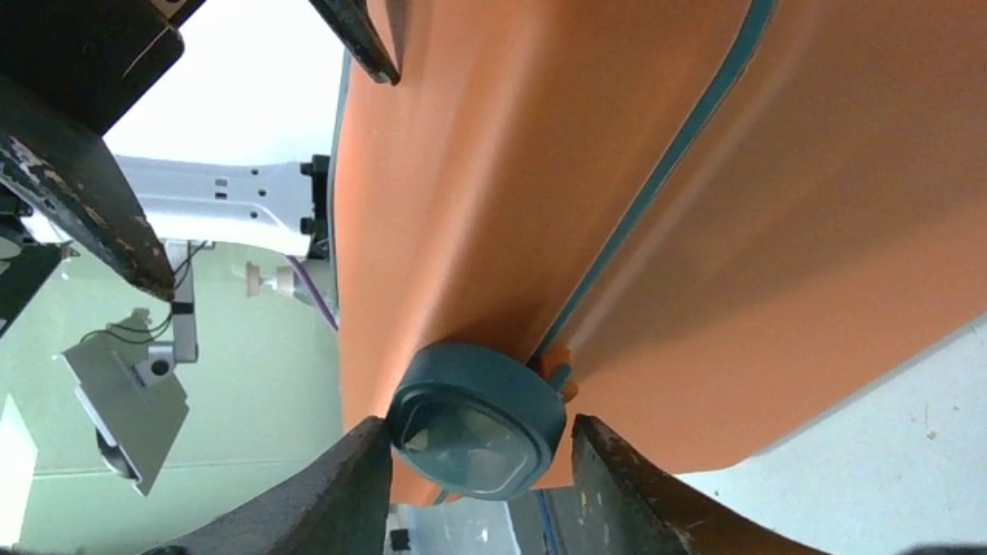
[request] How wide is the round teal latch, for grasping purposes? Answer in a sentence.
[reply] My estimate is 1.3 inches.
